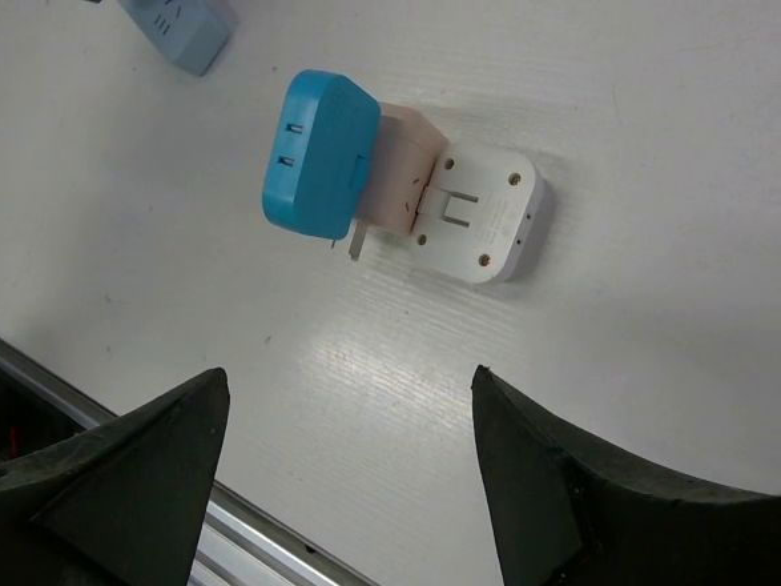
Which direction and how far sideways to align the fingertips with the light blue charger plug located at <188, 29>? I need it in centimeters.
About 11.6cm to the left, I think.

how much further forward from the jaw tips to the blue adapter located at <318, 169>
I need it in centimeters.
9.8cm or so.

How big is the sideways gap from the hand to the white adapter located at <480, 200>, and which way? I need it in centimeters.
About 6.0cm to the right.

Should you shift left or right to be lined up with the blue adapter located at <318, 169>?
Left.

